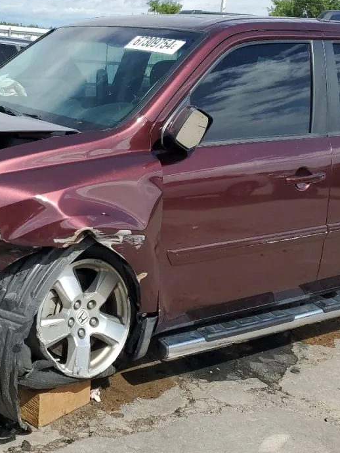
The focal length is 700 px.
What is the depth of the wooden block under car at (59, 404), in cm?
330.3
